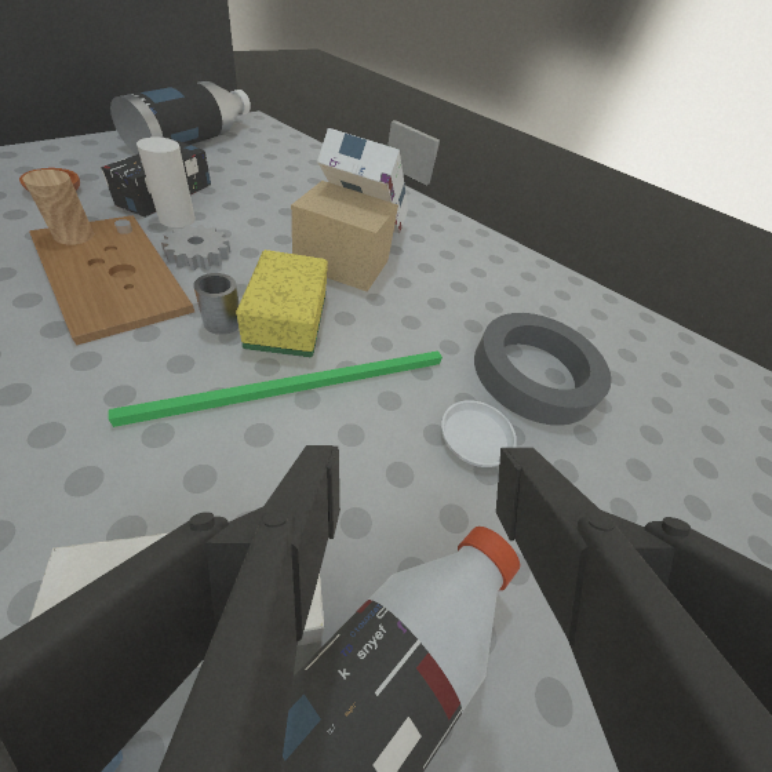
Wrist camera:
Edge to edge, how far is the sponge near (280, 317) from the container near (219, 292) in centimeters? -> roughly 0.7 cm
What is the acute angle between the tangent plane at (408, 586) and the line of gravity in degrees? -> roughly 47 degrees
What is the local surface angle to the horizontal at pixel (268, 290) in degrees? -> roughly 0 degrees
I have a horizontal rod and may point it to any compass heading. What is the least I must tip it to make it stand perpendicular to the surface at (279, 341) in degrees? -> roughly 2 degrees
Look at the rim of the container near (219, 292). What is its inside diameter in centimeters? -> roughly 2.3 cm
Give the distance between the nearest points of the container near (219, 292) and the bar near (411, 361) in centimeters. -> roughly 6.5 cm
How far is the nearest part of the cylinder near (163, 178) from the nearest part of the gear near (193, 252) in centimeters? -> roughly 2.2 cm
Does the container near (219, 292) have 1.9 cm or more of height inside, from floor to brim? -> yes
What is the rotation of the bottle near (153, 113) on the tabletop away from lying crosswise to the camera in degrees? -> roughly 63 degrees
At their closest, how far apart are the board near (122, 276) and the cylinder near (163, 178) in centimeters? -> roughly 2.1 cm
